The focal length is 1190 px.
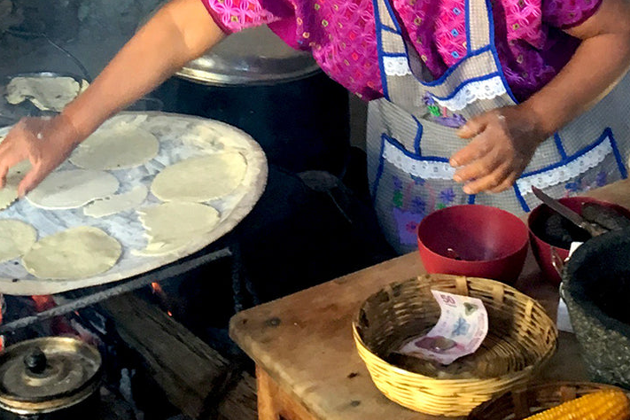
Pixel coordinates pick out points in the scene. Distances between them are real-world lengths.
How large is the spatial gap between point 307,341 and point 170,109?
6.97 feet

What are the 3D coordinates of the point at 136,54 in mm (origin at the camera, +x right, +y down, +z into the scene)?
(-419, -364, 2746)

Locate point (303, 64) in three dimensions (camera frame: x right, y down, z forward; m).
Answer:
(-0.03, -0.44, 3.58)

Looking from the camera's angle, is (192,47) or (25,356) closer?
(25,356)

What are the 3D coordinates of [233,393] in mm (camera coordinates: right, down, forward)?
(-198, 444, 2895)

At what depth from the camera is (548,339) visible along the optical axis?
1.81 meters

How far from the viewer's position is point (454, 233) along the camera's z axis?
82.4 inches

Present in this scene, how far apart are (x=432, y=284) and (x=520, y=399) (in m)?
0.36

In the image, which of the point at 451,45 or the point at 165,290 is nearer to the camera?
the point at 451,45

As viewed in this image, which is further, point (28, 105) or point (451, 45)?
point (28, 105)

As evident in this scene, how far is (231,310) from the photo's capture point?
334cm

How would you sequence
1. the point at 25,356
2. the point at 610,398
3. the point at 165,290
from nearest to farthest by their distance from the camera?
the point at 610,398 < the point at 25,356 < the point at 165,290

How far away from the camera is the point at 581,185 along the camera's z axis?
10.2 ft

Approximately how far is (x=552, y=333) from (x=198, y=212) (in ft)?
4.21

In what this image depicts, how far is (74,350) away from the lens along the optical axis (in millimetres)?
2382

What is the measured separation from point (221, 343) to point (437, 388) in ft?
5.47

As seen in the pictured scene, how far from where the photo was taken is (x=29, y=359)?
229 cm

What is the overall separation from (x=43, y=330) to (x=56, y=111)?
0.74 metres

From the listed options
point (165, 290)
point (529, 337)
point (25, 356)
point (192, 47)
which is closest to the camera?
point (529, 337)

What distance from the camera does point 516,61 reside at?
276 centimetres

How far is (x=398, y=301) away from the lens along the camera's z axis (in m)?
1.89

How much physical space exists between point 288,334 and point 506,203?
1.35 metres

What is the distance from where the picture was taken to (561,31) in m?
2.79
